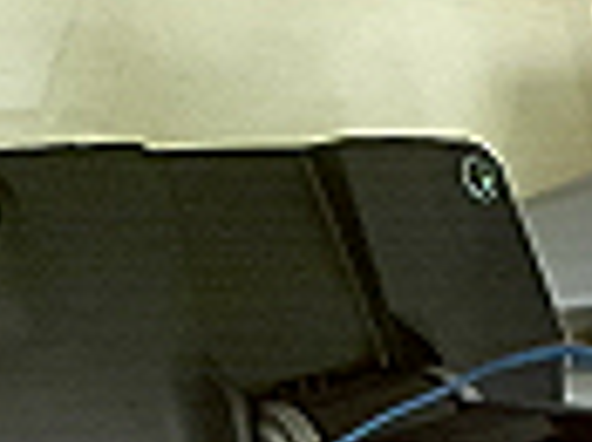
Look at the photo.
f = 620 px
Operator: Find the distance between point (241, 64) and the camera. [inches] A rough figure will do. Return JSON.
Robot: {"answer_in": 38}
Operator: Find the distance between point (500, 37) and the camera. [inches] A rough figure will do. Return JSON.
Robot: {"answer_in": 50}
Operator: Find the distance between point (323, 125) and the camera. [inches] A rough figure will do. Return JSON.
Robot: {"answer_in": 39}
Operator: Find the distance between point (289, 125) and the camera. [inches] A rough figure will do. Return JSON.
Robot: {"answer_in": 38}
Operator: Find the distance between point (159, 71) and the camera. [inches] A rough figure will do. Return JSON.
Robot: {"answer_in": 35}
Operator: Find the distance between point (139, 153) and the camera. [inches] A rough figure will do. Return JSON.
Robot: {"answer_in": 21}
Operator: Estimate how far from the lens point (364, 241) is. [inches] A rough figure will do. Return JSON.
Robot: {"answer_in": 24}
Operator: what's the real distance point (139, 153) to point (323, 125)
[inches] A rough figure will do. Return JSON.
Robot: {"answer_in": 20}
